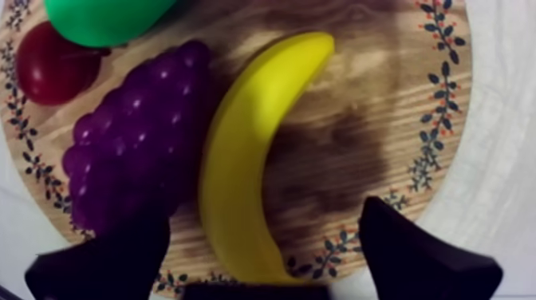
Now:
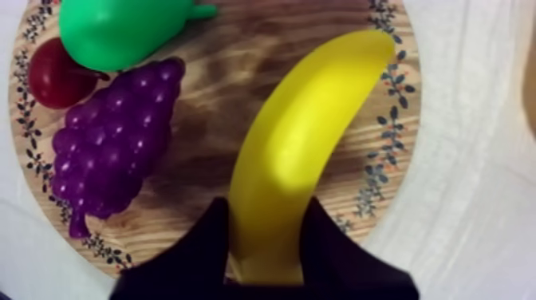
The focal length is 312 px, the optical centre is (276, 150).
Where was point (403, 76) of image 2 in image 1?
[451, 27]
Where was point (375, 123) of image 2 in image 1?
[426, 81]
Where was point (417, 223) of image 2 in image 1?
[471, 192]
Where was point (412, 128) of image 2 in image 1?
[466, 86]
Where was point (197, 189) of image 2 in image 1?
hidden
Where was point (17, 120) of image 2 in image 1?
[10, 122]
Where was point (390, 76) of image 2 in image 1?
[438, 28]
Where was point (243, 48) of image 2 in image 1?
[268, 3]
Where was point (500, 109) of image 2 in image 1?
out of view
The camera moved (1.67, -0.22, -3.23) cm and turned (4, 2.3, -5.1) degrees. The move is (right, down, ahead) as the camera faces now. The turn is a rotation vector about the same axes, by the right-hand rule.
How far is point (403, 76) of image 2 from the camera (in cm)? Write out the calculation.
Same point in image 1: (451, 27)
Lens distortion: too large to triangulate
Depth: about 18.7 cm
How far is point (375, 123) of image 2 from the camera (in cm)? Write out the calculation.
Same point in image 1: (426, 81)
Lens distortion: too large to triangulate
Depth: about 19.6 cm
